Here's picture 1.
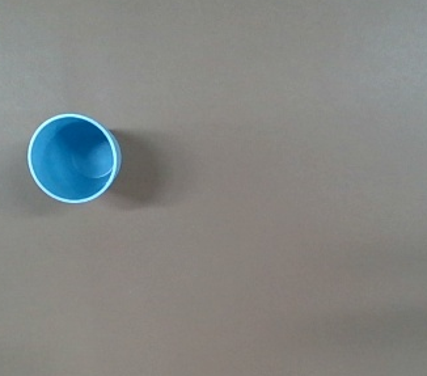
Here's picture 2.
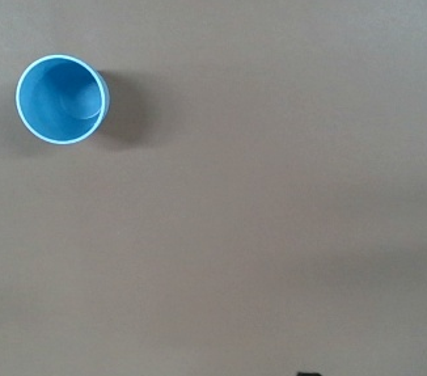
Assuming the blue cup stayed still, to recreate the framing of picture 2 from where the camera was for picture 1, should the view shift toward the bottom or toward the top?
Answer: Toward the bottom.
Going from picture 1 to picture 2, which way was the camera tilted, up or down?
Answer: Down.
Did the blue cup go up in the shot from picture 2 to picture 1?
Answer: No.
